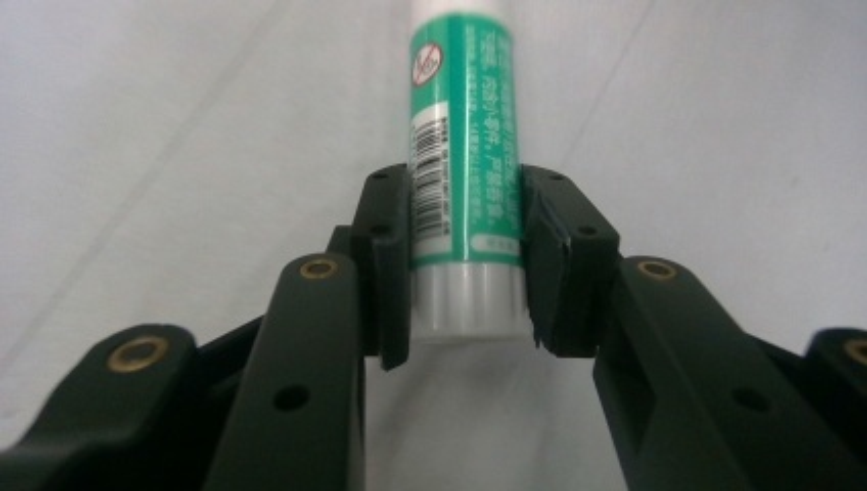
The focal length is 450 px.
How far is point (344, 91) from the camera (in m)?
0.124
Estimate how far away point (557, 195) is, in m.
0.083
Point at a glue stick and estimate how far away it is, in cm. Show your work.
Position in the image: (465, 168)
Endpoints: (409, 171), (520, 168)
Size in the image = sqrt((520 - 409)^2 + (171 - 168)^2) = 111 px
Real size ≈ 2.2 cm
Distance = focal length * real size / size in the image = 450 * 2.2 / 111 = 8.9 cm
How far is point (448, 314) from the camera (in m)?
0.079
